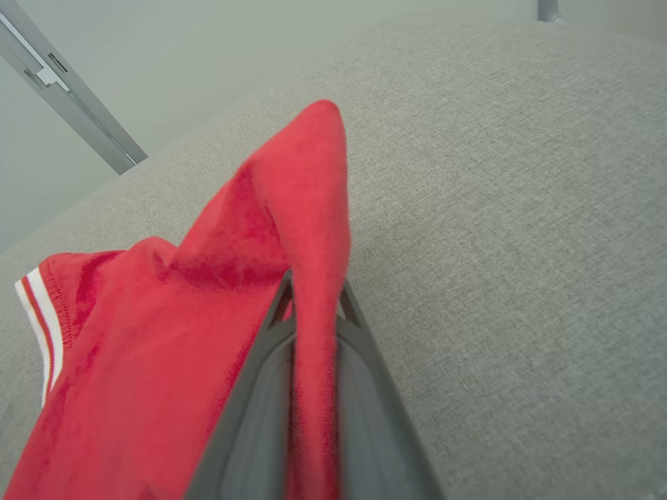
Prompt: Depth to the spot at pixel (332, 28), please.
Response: 0.677 m

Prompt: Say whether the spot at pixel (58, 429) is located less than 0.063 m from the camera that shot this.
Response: No

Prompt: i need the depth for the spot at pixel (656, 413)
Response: 0.110 m

